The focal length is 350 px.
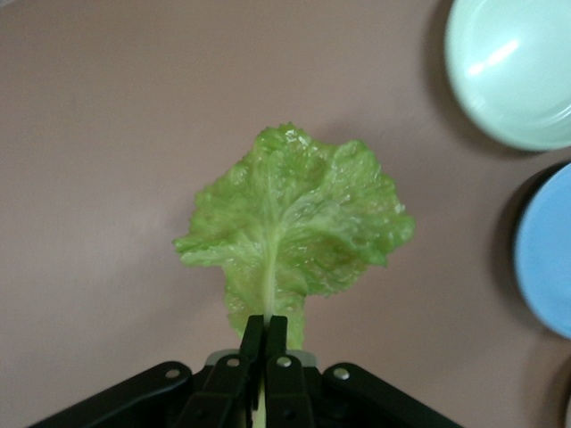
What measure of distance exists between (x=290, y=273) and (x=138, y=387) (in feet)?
0.405

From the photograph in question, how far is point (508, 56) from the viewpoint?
33.0 centimetres

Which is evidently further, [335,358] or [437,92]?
[335,358]

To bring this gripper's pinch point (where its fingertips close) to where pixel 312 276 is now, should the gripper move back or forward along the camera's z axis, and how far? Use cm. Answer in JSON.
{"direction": "forward", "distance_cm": 5.8}

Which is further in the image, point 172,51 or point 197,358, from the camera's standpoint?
point 197,358

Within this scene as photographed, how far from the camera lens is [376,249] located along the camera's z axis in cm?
21.7

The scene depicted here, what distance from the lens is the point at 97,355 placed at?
34.8 centimetres

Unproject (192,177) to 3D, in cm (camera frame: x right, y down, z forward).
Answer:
(-9.3, -3.9, 33.5)

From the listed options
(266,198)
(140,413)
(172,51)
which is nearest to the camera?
(140,413)

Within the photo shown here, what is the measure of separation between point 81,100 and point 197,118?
10.8 cm

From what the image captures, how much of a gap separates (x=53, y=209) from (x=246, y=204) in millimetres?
232

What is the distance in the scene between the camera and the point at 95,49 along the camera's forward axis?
1.040 feet

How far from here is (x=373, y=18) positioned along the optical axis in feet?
1.079

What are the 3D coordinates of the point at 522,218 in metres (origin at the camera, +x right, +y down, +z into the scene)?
(0.232, 0.001, 0.340)

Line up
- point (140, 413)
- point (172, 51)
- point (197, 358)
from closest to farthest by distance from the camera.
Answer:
point (140, 413), point (172, 51), point (197, 358)

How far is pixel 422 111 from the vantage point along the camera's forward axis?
34.1 centimetres

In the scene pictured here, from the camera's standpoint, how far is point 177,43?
321 millimetres

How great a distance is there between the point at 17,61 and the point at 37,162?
0.092 metres

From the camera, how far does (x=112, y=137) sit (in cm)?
32.6

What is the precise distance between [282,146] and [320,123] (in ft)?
0.446

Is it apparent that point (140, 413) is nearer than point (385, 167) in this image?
Yes

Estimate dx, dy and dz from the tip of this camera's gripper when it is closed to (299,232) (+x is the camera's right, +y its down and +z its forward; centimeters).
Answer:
(1.7, -5.4, 4.5)

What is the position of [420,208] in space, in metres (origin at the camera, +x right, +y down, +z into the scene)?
(0.135, -0.010, 0.352)

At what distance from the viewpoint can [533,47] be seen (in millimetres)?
329

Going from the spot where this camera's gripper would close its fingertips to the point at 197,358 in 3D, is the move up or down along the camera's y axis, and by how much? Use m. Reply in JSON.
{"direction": "down", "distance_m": 0.082}

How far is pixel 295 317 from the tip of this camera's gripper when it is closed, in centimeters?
5.7

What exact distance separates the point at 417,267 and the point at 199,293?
0.225m
